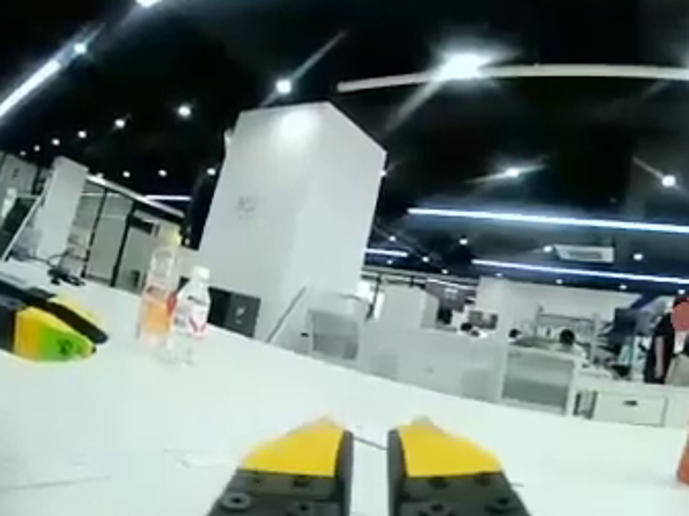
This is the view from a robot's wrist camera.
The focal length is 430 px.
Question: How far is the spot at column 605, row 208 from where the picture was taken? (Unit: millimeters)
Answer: It's about 4423 mm away.

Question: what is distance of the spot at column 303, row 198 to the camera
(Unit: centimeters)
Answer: Its depth is about 305.4 cm.

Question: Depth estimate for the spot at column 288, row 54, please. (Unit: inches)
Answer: That's 125.7 in.

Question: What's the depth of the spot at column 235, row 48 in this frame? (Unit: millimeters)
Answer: Estimated at 3231 mm.

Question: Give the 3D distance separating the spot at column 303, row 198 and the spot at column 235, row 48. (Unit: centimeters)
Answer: My estimate is 146.5 cm.

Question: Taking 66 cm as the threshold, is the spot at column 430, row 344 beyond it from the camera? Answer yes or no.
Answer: yes

